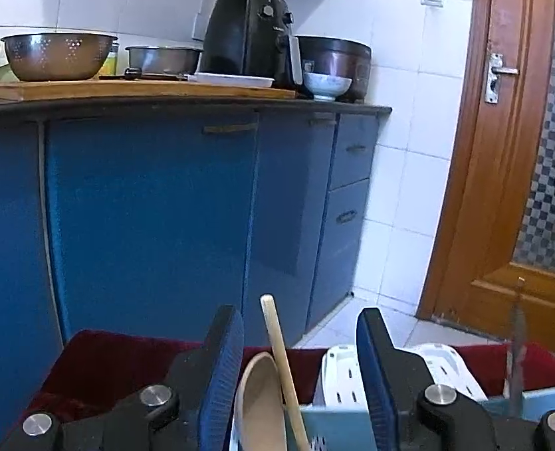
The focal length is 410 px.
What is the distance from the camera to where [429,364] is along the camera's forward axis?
0.272 meters

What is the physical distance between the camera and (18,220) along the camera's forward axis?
442 millimetres

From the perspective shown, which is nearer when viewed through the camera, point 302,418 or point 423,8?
point 302,418

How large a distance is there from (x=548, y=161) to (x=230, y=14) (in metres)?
1.145

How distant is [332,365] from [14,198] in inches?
16.43

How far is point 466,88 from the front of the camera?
1.271 metres

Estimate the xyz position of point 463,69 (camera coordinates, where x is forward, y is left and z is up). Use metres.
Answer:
(1.269, -0.656, 0.556)

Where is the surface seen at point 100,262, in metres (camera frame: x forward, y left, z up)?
(0.574, 0.268, -0.057)

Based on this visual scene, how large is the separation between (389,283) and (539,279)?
2.001 feet

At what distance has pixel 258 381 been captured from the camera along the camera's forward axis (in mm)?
143

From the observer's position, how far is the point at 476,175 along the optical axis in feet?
4.369

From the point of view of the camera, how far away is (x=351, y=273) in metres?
1.643

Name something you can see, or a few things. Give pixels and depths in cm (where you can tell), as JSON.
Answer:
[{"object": "wooden chopstick", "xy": [287, 384]}, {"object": "wooden spoon", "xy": [260, 410], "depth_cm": 14.4}]

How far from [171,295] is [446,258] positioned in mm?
1108

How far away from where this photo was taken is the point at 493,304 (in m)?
1.395

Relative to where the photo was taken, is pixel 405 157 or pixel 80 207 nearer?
pixel 80 207

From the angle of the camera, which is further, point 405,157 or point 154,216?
point 405,157

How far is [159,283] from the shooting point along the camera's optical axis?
0.703 meters
